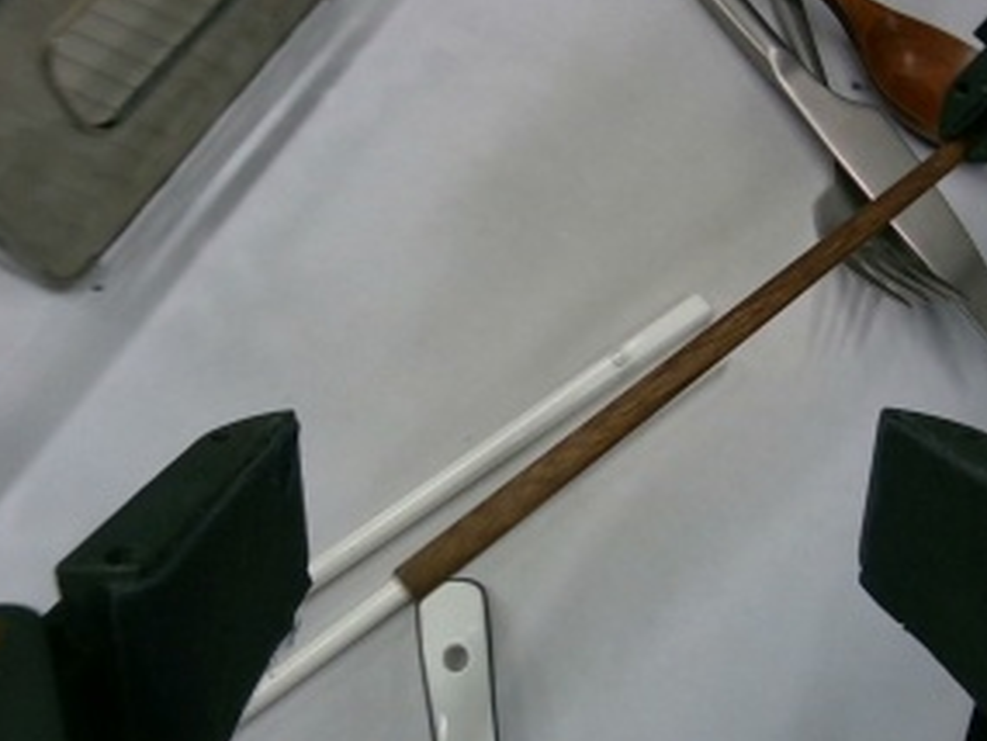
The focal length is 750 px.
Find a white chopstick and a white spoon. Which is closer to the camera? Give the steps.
White chopstick: at (521, 438), depth ≈ 20.4 cm
White spoon: at (465, 701), depth ≈ 17.0 cm
Comparison: 17.0 < 20.4
Answer: white spoon
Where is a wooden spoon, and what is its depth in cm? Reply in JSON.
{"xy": [902, 43], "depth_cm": 24.1}
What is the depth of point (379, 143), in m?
0.240
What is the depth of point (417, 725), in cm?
17.7
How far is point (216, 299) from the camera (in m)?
0.217
